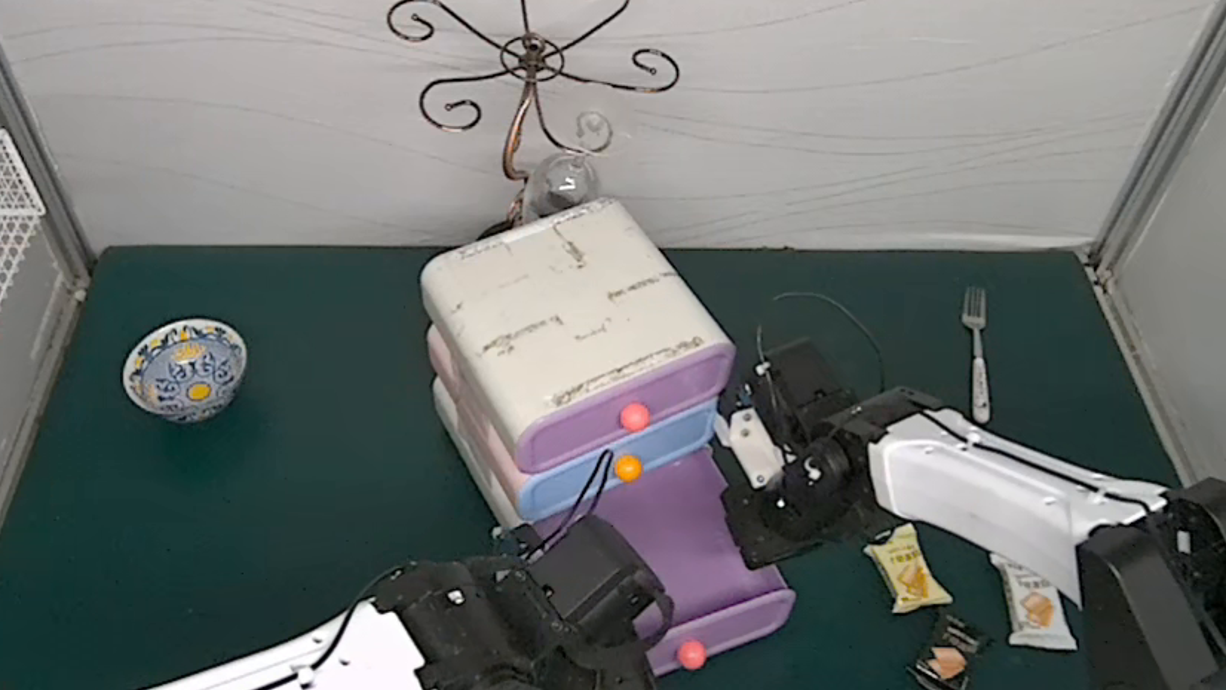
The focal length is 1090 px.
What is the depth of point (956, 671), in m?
0.91
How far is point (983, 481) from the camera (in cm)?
61.8
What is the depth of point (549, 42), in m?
0.95
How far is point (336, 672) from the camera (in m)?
0.51
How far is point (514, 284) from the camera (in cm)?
89.8
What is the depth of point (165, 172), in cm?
116.6
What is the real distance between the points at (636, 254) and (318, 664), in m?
0.52
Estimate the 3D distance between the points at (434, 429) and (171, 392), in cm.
27.3
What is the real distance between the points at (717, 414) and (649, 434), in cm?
7.2
